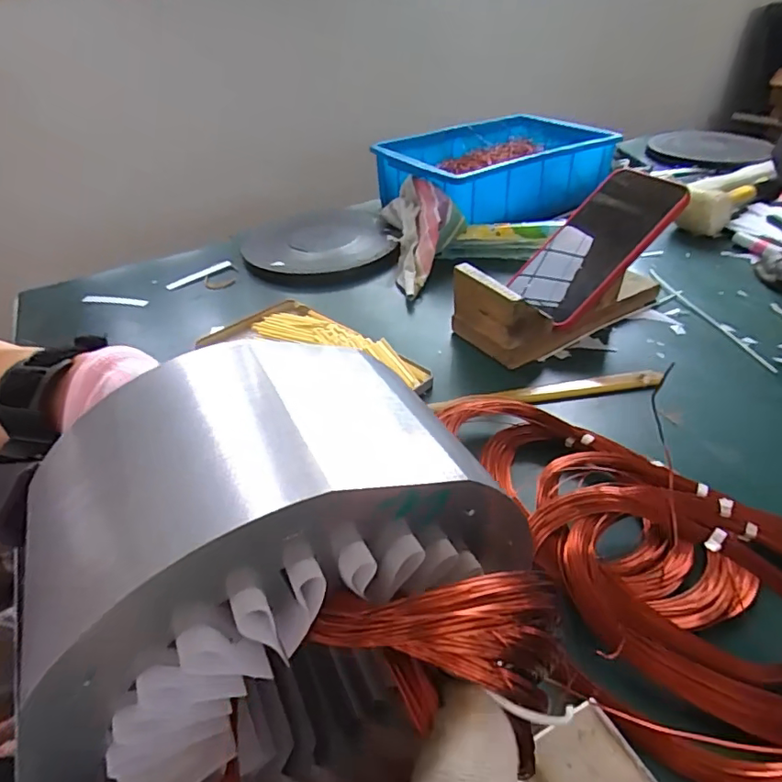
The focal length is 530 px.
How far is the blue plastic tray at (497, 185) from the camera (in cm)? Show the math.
Edges: (370, 151), (622, 136)
Actual size ≈ 35.9 cm
Apparent size = √((622 − 370)² + (151 − 136)²) = 252 px
Distance from the camera = focal length × actual size ÷ apparent size = 530 × 35.9 ÷ 252 = 75.5 cm
